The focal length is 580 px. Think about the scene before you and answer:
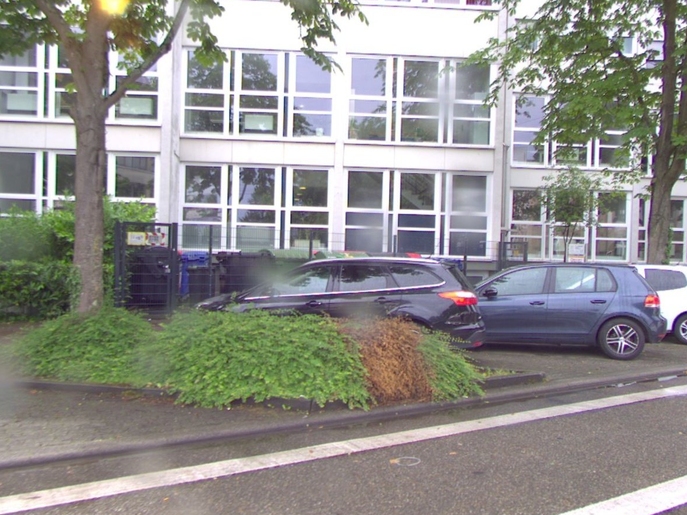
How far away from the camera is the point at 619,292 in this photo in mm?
9414

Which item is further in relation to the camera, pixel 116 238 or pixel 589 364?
pixel 116 238

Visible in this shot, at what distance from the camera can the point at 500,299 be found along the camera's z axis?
9.75 meters

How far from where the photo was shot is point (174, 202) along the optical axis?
59.3 feet

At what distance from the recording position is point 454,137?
2472cm

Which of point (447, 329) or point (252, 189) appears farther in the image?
point (252, 189)

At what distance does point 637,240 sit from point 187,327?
2320cm

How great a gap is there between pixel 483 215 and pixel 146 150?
11297 millimetres

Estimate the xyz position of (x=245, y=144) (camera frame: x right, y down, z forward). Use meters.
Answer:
(-3.30, -3.61, 19.15)

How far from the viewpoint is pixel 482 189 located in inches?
845

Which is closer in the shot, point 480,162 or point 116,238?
point 116,238

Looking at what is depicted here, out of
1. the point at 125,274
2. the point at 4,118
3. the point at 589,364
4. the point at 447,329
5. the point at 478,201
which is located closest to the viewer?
the point at 447,329

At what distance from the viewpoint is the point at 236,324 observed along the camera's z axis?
632cm

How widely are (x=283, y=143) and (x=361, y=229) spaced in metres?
3.83

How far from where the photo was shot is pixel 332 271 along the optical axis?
8211mm

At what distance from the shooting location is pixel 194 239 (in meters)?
19.0

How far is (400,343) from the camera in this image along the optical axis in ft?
21.5

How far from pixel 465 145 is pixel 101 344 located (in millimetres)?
15827

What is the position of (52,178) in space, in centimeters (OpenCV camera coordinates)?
(-1086, -284, 2082)

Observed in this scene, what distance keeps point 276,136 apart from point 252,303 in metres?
13.4

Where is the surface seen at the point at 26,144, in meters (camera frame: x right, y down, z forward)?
(-9.50, -3.25, 16.64)

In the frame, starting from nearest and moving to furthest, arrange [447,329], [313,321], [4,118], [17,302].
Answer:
[313,321], [447,329], [17,302], [4,118]

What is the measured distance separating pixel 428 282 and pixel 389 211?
39.5ft
